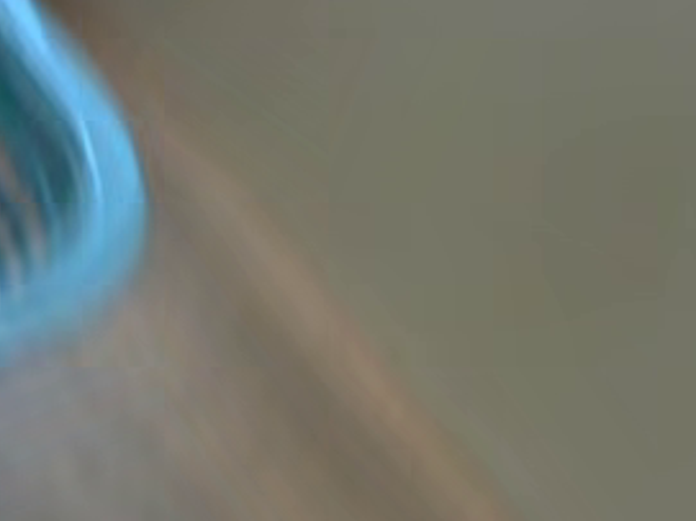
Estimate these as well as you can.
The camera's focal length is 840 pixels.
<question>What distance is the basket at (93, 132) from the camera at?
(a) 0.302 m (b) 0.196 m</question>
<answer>a</answer>
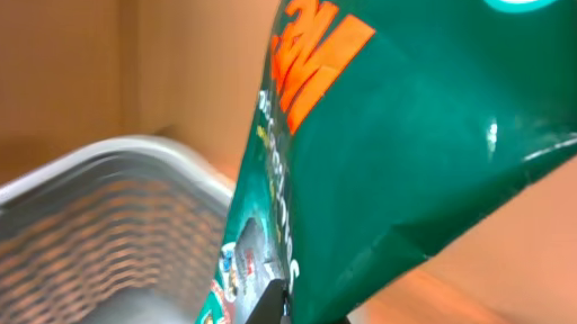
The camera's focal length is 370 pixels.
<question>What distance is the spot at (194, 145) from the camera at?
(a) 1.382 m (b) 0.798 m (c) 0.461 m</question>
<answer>b</answer>
